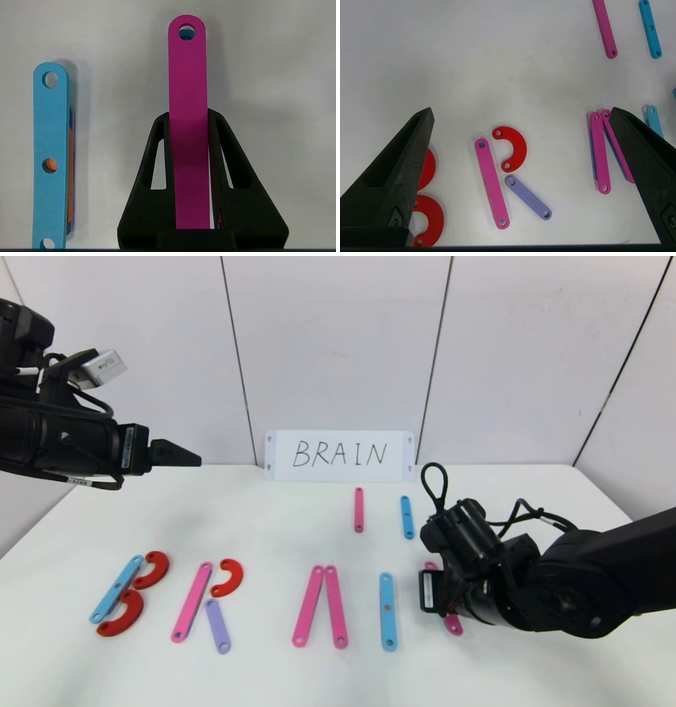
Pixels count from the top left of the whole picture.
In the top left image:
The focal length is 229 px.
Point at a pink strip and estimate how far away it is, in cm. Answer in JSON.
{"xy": [187, 69], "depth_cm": 11.9}
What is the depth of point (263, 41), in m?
0.129
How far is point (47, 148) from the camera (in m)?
0.132
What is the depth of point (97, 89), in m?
0.138
